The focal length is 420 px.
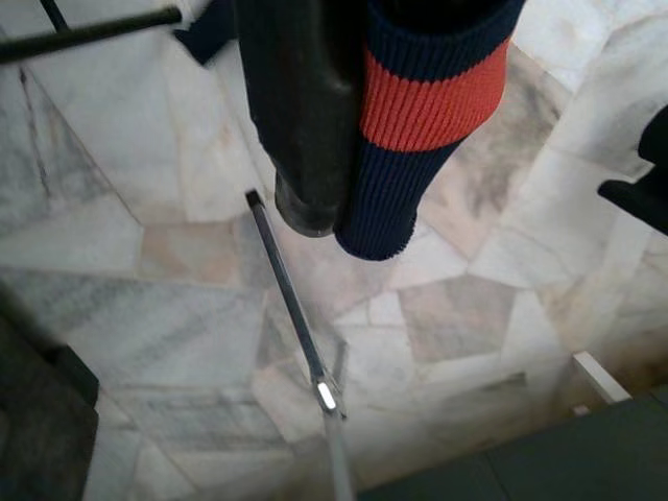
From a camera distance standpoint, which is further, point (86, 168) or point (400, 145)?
point (86, 168)

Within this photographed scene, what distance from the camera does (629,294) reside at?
107.6 cm

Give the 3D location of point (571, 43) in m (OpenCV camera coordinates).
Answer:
(0.411, -0.364, 0.727)

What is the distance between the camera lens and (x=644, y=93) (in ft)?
2.631

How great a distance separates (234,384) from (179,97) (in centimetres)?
64.2

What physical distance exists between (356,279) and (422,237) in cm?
16.4

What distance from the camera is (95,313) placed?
84.2cm

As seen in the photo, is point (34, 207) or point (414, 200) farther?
point (34, 207)

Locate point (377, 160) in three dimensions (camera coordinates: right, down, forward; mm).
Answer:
(6, -14, 64)

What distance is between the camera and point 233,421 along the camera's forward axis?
104.6cm

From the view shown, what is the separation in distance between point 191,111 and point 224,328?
45.2cm

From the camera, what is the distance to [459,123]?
0.199 feet

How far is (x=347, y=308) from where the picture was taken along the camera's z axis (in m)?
0.933

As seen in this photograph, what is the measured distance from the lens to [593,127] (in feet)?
2.684

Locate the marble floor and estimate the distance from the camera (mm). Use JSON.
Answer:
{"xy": [158, 314], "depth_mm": 864}

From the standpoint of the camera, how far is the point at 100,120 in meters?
0.677

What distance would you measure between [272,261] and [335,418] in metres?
0.271

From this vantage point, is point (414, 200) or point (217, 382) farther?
point (217, 382)
